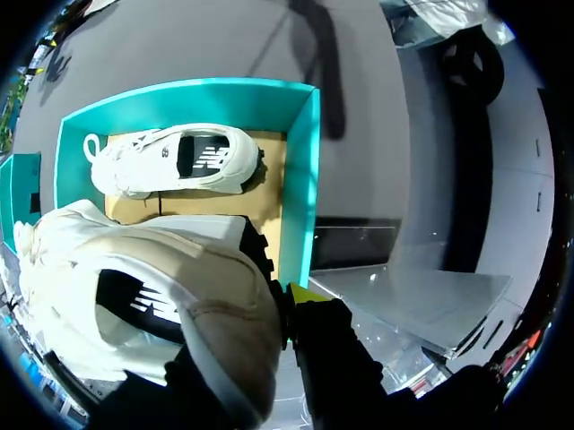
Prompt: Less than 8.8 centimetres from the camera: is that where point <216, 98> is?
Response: No

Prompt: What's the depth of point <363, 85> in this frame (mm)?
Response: Maybe 299 millimetres.

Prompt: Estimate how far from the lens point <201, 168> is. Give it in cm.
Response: It's about 23.5 centimetres away.

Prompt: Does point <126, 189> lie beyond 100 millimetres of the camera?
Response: Yes

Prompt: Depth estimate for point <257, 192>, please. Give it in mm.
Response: Depth: 303 millimetres.

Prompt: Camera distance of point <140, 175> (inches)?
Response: Maybe 7.3 inches.

